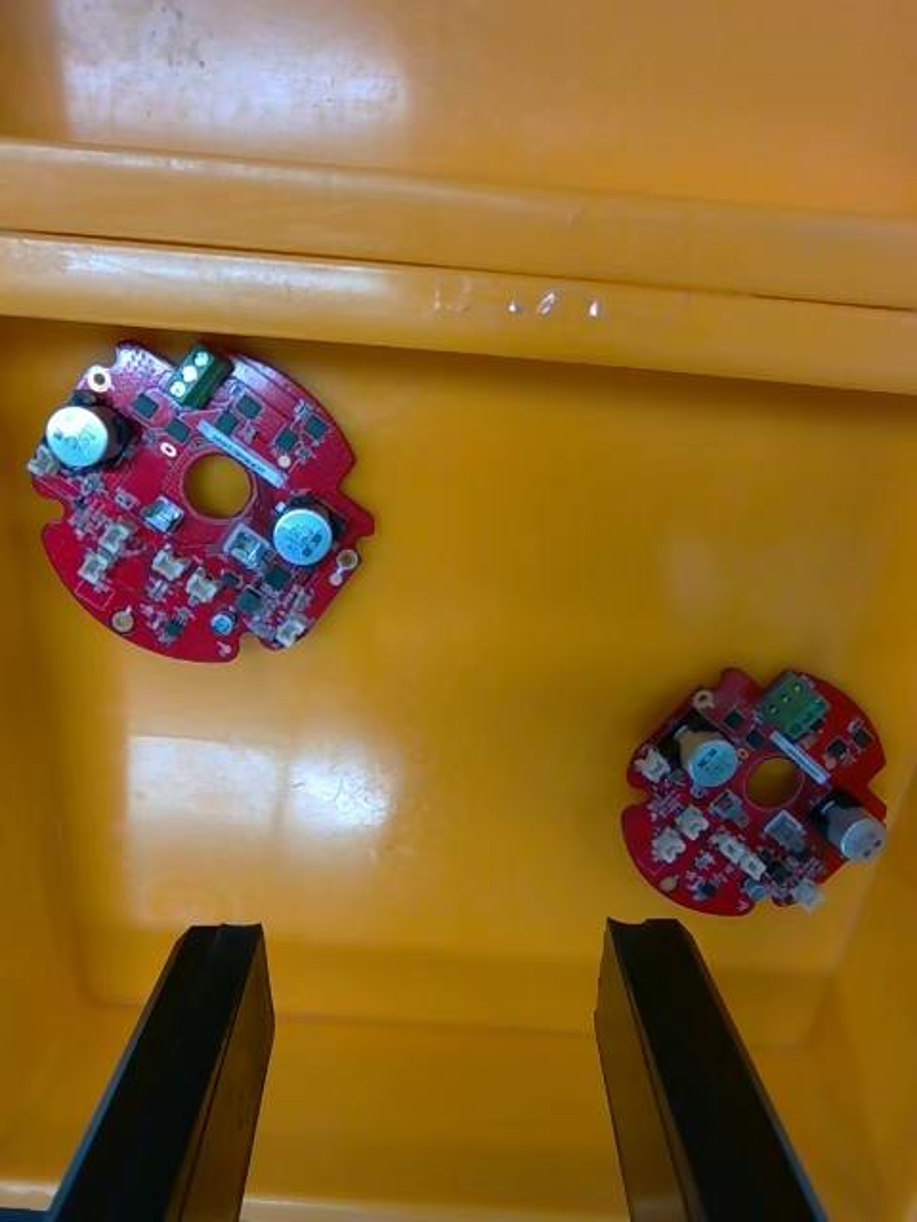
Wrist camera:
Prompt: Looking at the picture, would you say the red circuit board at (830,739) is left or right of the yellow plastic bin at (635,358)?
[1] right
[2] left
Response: [1]

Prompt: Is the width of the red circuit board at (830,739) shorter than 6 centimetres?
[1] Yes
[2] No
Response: [2]

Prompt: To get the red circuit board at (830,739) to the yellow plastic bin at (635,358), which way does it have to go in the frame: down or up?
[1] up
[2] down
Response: [1]

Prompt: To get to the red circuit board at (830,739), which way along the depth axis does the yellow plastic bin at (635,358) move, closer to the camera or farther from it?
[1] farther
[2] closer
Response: [1]

